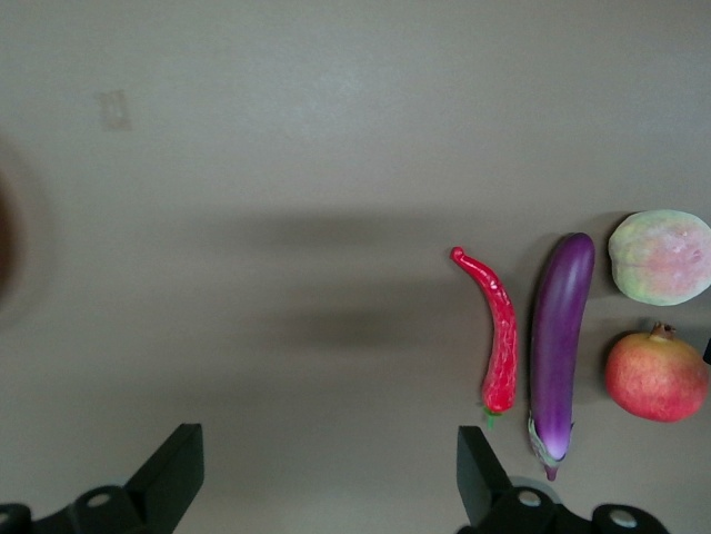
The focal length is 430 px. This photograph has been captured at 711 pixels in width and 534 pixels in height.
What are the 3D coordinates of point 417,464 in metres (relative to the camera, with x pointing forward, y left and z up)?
(0.429, -0.058, -0.192)

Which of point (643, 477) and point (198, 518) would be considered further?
point (643, 477)

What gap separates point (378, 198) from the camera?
0.36m

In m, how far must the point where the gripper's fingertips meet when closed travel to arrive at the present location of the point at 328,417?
0.26

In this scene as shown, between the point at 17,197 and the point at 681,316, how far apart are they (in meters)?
0.59

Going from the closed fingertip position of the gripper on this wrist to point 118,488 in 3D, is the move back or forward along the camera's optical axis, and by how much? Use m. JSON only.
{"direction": "back", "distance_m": 0.055}

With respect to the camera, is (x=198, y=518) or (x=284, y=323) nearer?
(x=284, y=323)

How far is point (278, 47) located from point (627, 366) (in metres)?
0.39

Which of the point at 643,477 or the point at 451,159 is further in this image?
the point at 643,477

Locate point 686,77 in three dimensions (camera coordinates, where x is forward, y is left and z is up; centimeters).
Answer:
(35.1, -26.8, 15.9)

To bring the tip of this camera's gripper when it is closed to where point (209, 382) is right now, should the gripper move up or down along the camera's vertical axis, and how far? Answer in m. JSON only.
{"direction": "down", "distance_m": 0.038}

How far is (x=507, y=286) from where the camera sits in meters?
0.39

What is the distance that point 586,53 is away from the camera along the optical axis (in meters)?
0.34

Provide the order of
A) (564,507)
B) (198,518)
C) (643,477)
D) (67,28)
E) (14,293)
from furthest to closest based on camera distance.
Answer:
(643,477), (198,518), (14,293), (67,28), (564,507)

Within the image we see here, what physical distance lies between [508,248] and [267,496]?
0.33m

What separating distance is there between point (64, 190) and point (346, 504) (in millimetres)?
385

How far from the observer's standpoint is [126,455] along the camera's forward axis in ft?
1.32

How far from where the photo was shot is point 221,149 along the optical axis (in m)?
0.34

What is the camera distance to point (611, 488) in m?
0.46

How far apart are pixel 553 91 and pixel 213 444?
1.417 ft

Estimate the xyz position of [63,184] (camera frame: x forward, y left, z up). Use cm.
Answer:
(33.8, 23.4, 6.9)

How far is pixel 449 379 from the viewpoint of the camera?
407 mm

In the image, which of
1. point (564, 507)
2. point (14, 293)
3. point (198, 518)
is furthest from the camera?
point (198, 518)

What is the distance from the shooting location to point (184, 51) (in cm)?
32.0

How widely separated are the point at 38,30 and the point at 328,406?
37.5 cm

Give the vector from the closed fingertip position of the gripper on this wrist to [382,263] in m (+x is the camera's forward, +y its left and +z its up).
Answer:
(0.209, -0.031, 0.070)

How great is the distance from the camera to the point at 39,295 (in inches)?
14.12
